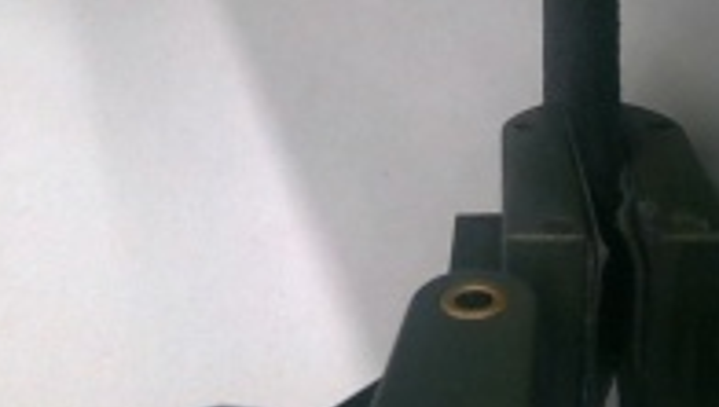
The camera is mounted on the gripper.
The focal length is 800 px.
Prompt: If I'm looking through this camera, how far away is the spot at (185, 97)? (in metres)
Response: I'd say 0.195 metres.

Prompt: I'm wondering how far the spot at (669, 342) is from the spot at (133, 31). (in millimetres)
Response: roughly 174 millimetres

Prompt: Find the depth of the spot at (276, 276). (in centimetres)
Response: Roughly 16.1 centimetres from the viewpoint.

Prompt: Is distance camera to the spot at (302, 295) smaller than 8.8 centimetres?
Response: no

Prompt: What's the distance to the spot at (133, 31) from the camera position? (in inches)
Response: Roughly 8.4 inches from the viewpoint.

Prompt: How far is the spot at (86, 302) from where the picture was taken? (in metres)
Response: Around 0.174 metres.

